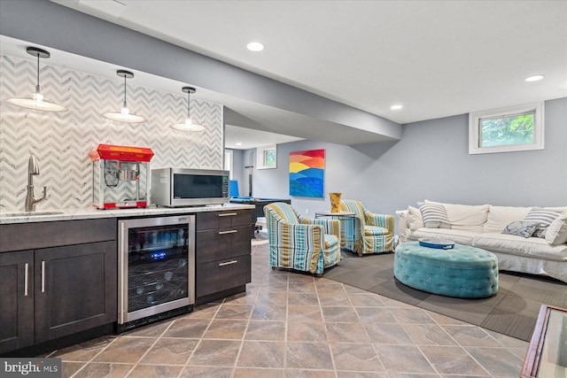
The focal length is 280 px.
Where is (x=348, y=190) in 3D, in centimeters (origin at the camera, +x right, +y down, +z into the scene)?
(156, 4, 681)

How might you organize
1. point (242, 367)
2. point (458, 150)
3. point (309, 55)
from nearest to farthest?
point (242, 367), point (309, 55), point (458, 150)

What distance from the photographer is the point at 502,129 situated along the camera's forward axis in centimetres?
470

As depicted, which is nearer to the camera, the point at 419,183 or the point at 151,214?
the point at 151,214

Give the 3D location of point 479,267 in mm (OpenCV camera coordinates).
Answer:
(1975, 794, 2865)

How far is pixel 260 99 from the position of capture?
11.0 ft

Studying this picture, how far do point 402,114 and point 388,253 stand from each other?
248cm

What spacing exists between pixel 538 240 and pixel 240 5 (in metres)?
4.34

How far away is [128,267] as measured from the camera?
7.39ft

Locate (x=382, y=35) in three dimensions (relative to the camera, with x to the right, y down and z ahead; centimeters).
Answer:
(86, -133, 248)

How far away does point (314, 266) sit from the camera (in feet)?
11.9

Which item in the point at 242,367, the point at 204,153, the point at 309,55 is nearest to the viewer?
the point at 242,367

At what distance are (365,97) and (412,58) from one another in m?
1.27

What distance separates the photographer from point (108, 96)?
269 cm

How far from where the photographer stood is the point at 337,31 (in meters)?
2.40

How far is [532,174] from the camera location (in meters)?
4.38

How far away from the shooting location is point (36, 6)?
1960 millimetres

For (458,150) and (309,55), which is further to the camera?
(458,150)

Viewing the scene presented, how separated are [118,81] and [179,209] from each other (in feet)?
4.56

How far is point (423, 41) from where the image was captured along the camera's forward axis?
2562 mm

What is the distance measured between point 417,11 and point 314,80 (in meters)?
1.51

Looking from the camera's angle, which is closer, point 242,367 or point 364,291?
point 242,367

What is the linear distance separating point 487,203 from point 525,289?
2.00 m
